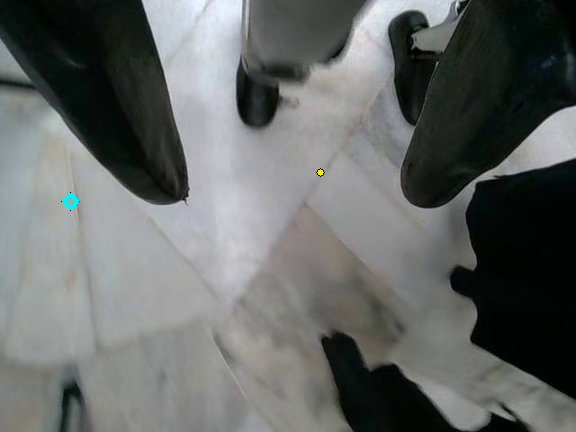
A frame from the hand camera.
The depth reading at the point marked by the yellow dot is 633 millimeters.
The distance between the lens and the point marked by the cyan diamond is 599 millimeters.
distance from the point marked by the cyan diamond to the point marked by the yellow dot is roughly 428 millimeters
